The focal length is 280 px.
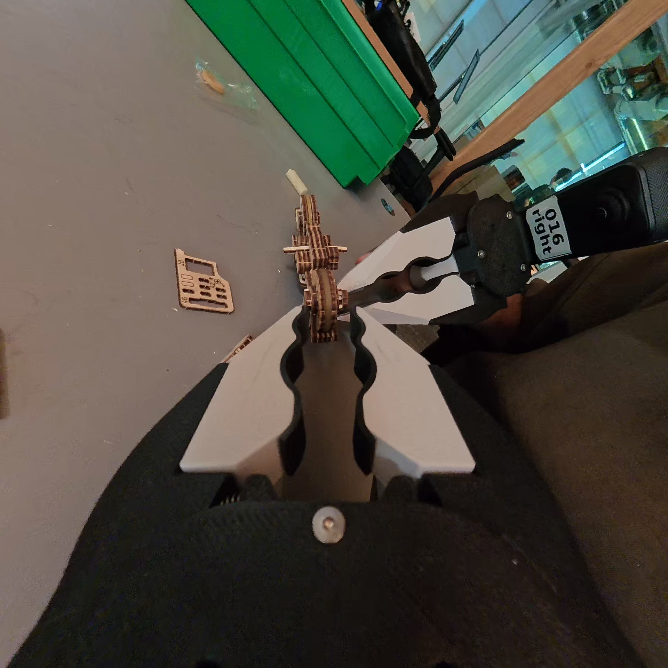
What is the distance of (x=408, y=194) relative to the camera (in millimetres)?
1897

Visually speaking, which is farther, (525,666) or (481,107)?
(481,107)

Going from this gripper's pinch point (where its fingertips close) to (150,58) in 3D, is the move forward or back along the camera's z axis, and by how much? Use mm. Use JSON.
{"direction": "forward", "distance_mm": 66}

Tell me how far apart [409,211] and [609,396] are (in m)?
2.08

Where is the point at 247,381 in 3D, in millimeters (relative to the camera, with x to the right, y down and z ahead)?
(-27, 15, 86)

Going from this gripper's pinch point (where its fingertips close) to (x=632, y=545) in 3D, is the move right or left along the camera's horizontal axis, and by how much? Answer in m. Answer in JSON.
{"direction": "right", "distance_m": 0.139}

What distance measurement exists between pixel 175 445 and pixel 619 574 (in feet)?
0.64

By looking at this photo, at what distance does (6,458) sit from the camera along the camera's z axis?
8.6 centimetres

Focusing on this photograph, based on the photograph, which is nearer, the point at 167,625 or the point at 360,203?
the point at 167,625

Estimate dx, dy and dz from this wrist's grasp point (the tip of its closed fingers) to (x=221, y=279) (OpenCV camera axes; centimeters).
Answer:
(-6.7, -1.8, 1.5)

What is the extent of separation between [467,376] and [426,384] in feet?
0.73

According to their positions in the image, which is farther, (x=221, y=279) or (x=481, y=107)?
(x=481, y=107)

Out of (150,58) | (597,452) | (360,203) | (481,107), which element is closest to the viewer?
(597,452)

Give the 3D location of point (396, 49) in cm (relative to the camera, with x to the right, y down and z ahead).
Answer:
(26.5, -120.3, 118.4)

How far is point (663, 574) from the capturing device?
12.1 cm

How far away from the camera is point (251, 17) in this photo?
0.29 metres

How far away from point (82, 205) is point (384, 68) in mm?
502

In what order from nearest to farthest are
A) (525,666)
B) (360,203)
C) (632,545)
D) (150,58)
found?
1. (525,666)
2. (632,545)
3. (150,58)
4. (360,203)

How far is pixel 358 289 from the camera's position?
0.567ft

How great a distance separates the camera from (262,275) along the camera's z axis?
7.76 inches

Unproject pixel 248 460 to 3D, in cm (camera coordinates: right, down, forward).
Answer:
(-2.0, 2.9, 6.4)

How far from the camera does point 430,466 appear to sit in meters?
0.06

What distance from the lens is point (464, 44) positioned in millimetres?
4373

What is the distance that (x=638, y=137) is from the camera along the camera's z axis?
3807 mm

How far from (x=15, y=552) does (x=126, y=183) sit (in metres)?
0.17

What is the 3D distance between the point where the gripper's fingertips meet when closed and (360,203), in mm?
295

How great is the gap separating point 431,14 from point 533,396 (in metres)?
6.68
